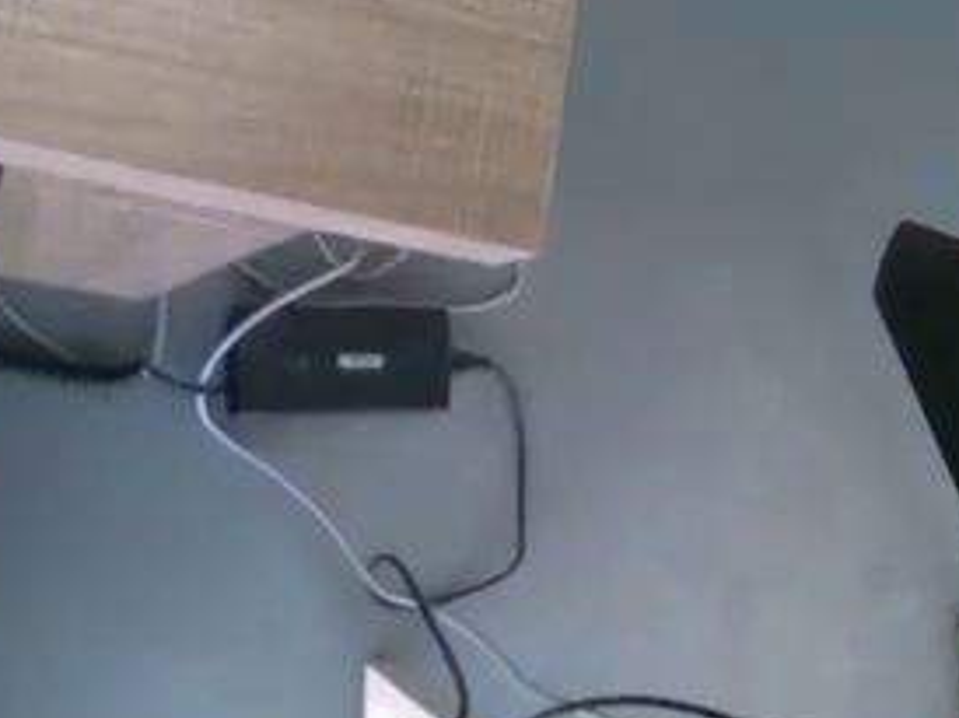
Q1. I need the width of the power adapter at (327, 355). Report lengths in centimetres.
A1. Approximately 9.3 cm.

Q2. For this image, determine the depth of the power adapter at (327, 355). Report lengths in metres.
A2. 1.047 m from the camera.

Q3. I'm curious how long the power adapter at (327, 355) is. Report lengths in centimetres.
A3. About 20.8 cm.

